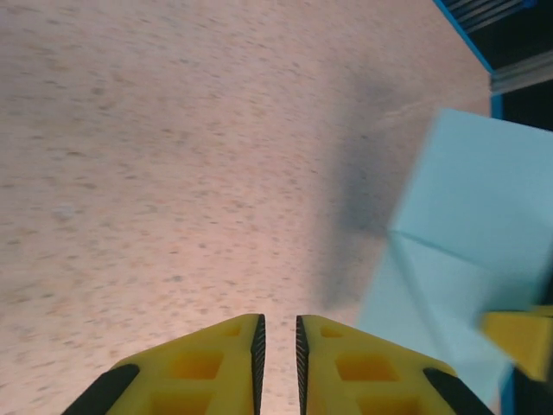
**Question:** Along the approach direction, how far is the creased paper @ (466, 251) past the fingertips? Measure in cm.
**Answer:** Estimated 11.9 centimetres.

**Question:** Left/right offset of the creased paper @ (466, 251) with respect to the end effector? Measure in cm.
**Answer:** Approximately 12.3 centimetres to the right.

